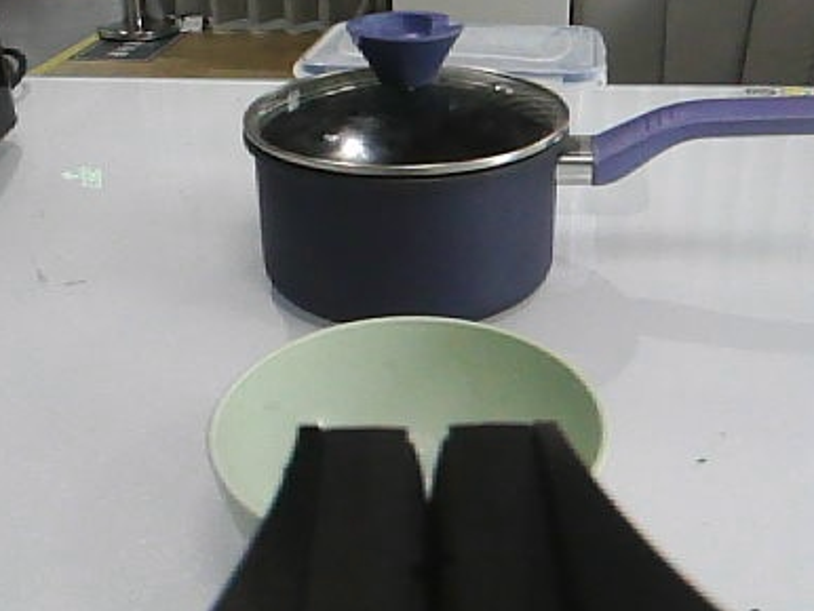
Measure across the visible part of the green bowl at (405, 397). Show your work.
Physical size ≈ 13.7 cm
Edges: (207, 443), (578, 375)
Size in the image = √((578 − 207)² + (443 − 375)²) = 377 px
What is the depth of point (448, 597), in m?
0.089
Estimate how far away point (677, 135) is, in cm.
53.7
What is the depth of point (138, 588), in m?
0.366
